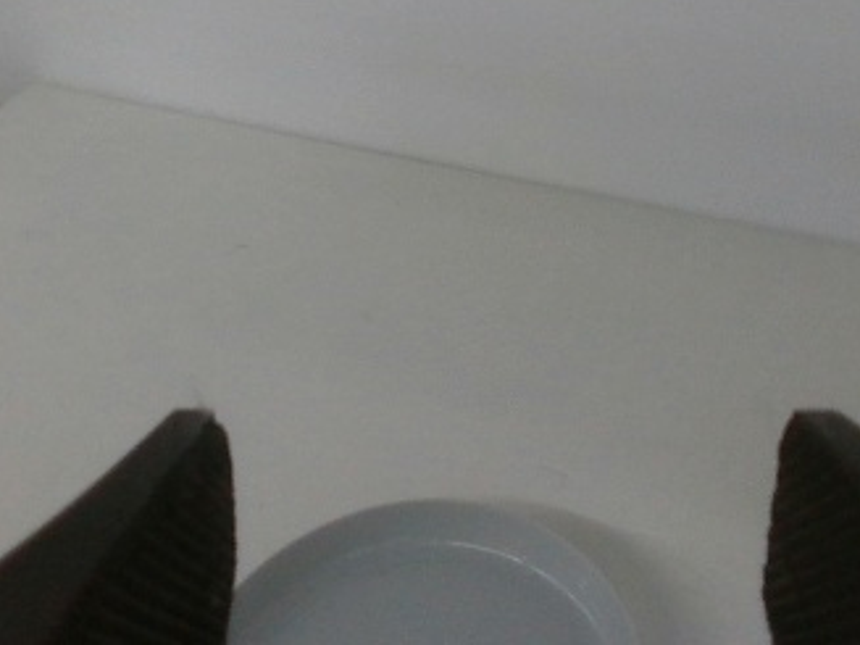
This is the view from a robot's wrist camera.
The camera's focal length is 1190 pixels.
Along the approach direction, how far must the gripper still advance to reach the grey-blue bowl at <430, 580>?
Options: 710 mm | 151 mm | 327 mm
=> 327 mm
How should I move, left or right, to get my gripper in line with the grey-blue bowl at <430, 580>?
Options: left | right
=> left
